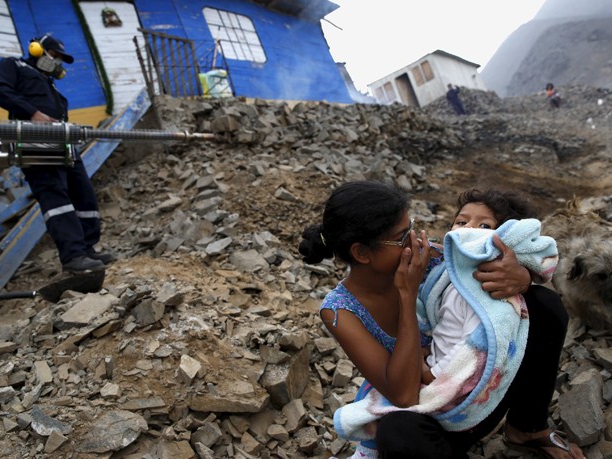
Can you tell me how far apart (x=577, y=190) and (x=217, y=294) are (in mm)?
6899

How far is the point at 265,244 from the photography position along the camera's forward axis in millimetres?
4182

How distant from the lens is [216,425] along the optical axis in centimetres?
215

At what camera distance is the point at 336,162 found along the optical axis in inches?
260

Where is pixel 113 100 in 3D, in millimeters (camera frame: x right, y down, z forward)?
(-3988, -2670, 8328)

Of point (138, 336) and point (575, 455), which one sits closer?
point (575, 455)

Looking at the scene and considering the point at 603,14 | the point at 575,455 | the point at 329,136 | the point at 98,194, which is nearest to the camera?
the point at 575,455

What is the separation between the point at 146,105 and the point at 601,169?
937cm

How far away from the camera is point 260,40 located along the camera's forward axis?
36.9 ft

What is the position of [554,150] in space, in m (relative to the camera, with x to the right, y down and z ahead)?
(6.31, -2.01, 10.38)

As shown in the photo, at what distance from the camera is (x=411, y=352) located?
1.34 metres

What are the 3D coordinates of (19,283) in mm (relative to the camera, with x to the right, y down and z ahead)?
(-3113, 587, 4355)

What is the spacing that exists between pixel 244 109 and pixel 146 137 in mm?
3087

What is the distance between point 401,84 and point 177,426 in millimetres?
27471

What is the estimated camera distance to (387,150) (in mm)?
7741

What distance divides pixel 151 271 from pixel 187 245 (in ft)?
2.37

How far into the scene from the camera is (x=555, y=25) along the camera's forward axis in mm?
44575

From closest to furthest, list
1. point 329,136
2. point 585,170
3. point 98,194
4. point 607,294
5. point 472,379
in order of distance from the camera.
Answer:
1. point 472,379
2. point 607,294
3. point 98,194
4. point 329,136
5. point 585,170

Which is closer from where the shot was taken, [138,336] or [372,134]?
[138,336]

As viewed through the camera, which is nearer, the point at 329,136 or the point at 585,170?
the point at 329,136

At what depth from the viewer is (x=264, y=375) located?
7.93 ft

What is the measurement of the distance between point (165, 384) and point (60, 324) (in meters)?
1.06

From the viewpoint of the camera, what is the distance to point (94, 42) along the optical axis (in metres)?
8.24
